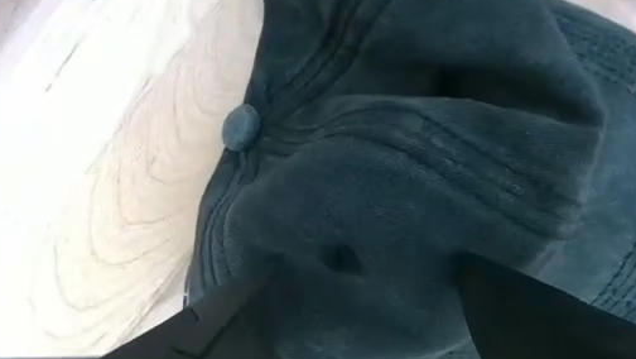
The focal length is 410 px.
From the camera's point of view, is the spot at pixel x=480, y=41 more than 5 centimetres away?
Yes.

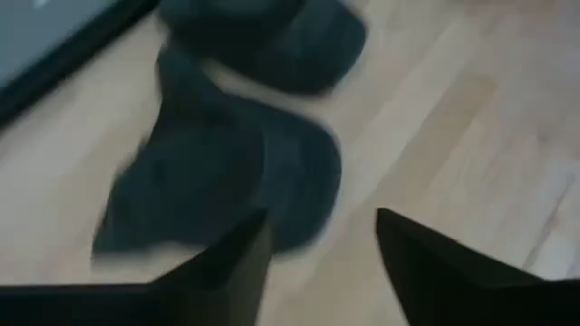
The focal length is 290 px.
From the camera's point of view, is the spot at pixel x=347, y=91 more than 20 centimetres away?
Yes.

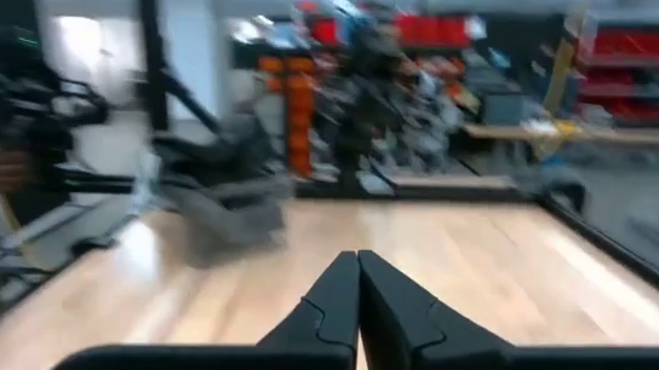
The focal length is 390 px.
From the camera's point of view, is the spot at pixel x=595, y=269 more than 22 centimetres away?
Yes.

